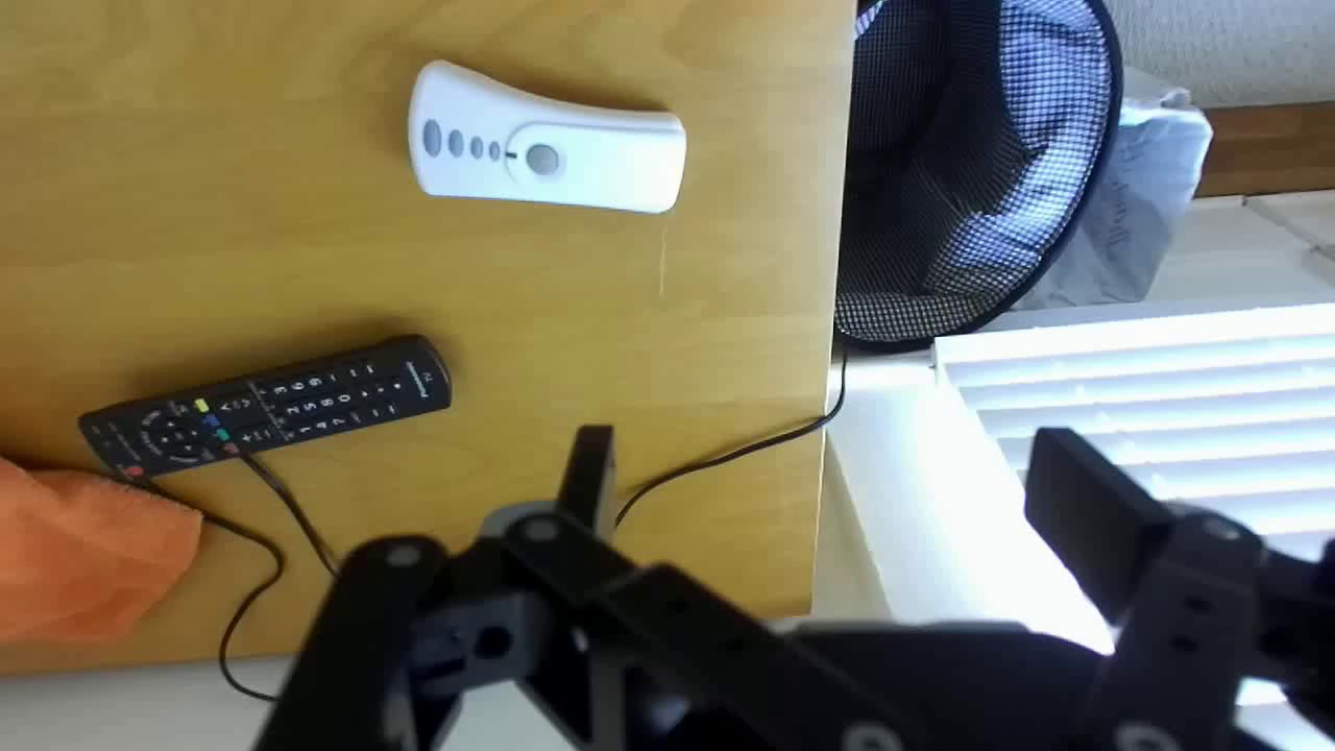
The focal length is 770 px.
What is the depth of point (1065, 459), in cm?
14.5
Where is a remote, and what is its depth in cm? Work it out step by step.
Position in the image: (378, 384)
Endpoints: (94, 448), (444, 367)
Span in the image = sqrt((444 - 94)^2 + (448 - 367)^2) = 359 px
True span ≈ 21.4 cm
Depth = focal length * true span / span in the image = 770 * 21.4 / 359 = 45.9 cm
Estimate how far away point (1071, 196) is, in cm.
72.7
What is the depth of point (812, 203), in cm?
41.9
